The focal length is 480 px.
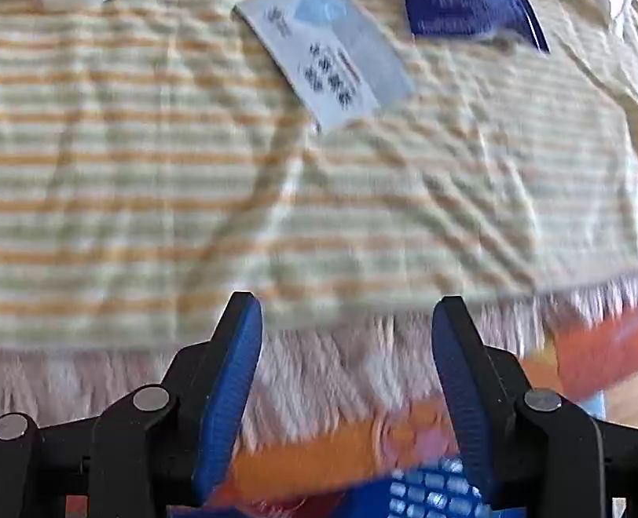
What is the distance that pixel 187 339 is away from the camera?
0.545ft

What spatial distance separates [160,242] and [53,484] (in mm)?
111

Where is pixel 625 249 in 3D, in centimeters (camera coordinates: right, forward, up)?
(18.0, 24.6, -0.1)

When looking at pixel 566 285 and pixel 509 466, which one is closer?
pixel 509 466

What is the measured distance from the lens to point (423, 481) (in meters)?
0.367

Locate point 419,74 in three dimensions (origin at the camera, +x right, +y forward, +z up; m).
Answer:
(0.049, 0.222, 0.090)

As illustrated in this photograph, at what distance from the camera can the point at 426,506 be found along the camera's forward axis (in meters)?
0.359

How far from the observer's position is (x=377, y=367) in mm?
189

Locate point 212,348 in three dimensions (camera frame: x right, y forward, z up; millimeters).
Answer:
(-22, 98, -19)

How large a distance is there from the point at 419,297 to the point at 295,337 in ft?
0.177

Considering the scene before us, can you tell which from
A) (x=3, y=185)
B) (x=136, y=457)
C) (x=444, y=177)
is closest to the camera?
(x=136, y=457)

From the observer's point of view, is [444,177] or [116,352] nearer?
[116,352]

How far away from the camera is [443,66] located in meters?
0.228

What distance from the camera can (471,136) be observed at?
0.724 ft

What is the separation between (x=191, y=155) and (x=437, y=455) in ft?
0.517

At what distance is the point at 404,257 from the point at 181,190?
0.305 feet

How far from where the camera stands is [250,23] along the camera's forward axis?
0.199 metres

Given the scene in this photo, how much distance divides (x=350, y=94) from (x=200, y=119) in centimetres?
6.7

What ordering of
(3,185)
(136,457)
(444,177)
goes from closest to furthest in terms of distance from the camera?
(136,457) → (3,185) → (444,177)

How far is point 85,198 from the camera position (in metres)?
0.163

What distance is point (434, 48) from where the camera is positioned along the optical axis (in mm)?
230

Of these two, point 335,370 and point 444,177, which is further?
point 444,177

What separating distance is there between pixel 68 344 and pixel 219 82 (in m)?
0.120
